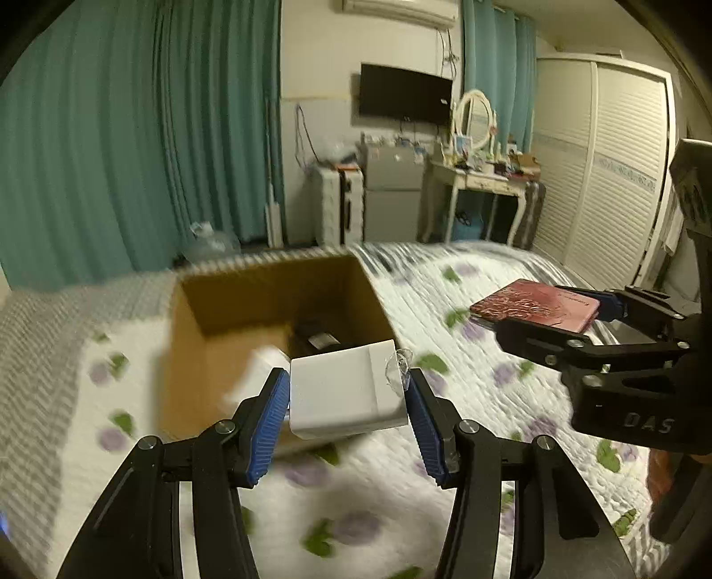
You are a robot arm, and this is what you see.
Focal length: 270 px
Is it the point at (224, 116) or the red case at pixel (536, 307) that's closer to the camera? red case at pixel (536, 307)
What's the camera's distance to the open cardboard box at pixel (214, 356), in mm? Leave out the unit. 329
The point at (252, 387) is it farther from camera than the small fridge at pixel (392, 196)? No.
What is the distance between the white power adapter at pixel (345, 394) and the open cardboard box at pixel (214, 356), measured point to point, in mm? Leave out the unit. 281
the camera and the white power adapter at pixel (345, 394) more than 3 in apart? Yes.
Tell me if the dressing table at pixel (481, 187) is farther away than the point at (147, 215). Yes.
